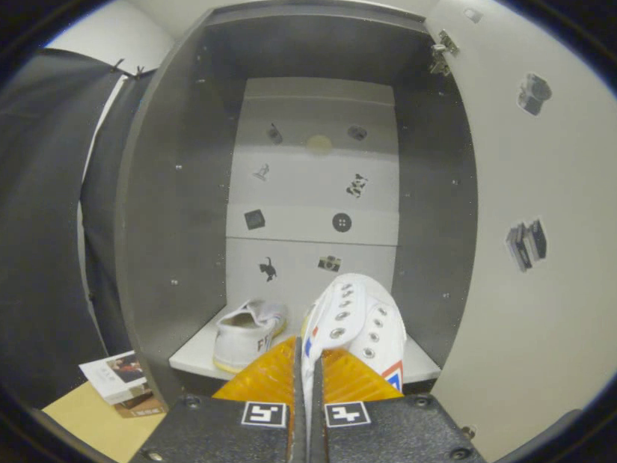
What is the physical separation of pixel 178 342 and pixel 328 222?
1.180 feet

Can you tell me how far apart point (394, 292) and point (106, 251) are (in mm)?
915

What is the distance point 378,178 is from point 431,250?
0.226m

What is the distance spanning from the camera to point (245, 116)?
0.486 m

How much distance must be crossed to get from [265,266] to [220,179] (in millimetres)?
213

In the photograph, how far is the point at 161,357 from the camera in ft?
0.714

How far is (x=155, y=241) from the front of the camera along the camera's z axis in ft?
0.760

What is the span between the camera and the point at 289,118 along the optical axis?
492 millimetres

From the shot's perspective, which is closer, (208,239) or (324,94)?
(208,239)

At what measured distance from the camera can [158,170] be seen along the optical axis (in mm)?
226

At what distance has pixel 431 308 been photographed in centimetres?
29.7

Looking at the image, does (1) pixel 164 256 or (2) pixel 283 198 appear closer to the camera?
(1) pixel 164 256

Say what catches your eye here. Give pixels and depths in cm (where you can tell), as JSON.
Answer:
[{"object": "held shoe", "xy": [359, 321], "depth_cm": 13.9}, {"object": "white door", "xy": [565, 232]}]

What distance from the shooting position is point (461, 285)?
0.230 meters

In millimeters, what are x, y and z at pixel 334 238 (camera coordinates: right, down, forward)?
(51, 16, 479)

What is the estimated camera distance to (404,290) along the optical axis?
1.346 feet

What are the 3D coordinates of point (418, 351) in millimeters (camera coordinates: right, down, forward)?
(165, 200, 294)

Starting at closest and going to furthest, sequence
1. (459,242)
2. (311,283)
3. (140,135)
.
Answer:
1. (140,135)
2. (459,242)
3. (311,283)
